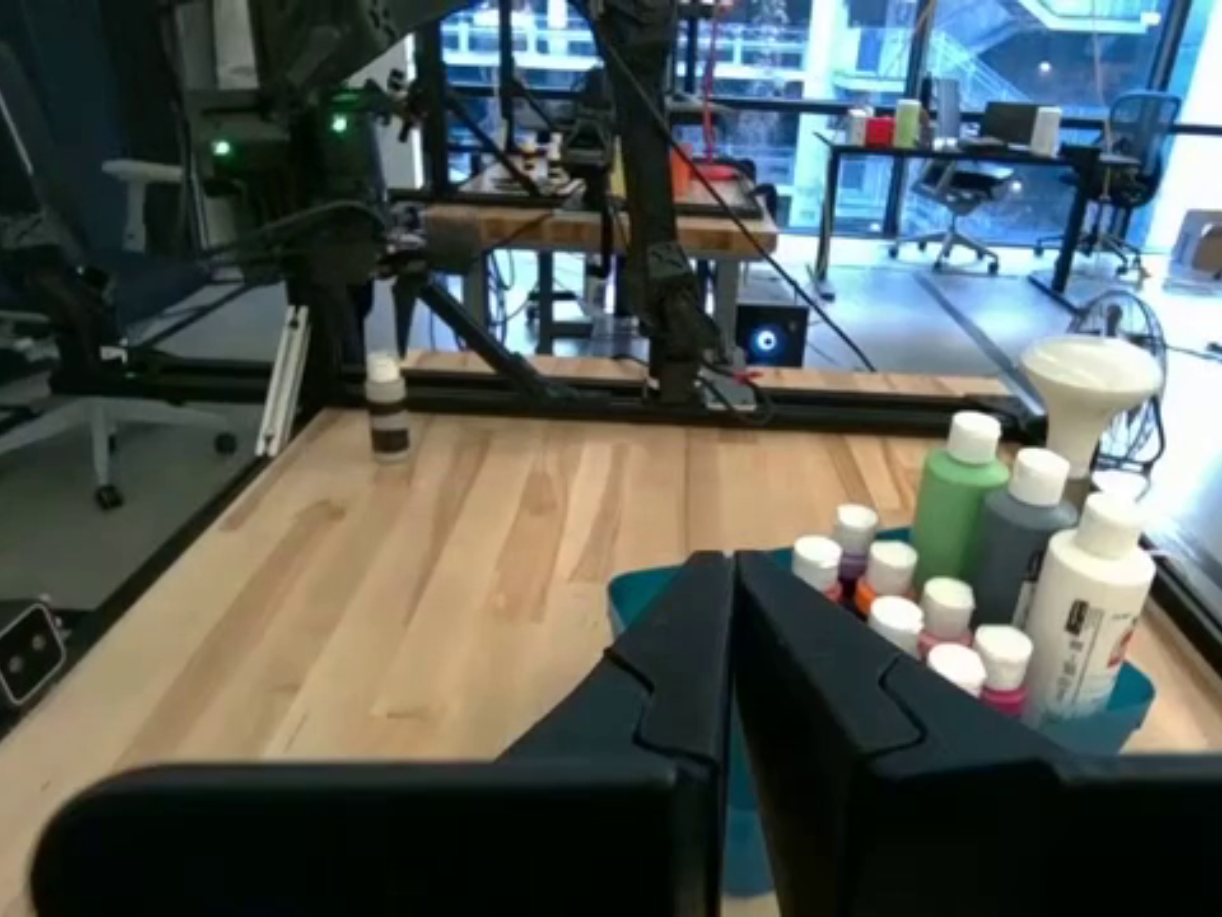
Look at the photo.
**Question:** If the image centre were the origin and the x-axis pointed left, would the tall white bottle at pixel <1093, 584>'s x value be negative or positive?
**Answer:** negative

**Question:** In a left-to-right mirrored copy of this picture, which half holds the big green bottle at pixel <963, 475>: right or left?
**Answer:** left

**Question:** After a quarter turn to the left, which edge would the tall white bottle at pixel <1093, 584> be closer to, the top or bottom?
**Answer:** top

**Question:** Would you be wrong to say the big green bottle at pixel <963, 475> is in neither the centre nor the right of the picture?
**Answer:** yes

